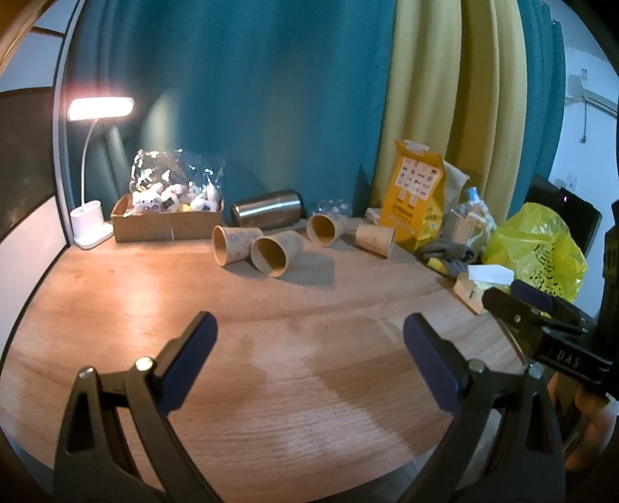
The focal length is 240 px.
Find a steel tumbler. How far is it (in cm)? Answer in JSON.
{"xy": [268, 211], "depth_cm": 51.3}
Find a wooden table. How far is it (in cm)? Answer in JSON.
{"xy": [270, 348], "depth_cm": 28.0}
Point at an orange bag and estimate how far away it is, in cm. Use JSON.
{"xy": [416, 193], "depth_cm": 51.4}
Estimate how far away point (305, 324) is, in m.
0.325
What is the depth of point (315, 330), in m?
0.318
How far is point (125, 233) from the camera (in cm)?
39.0
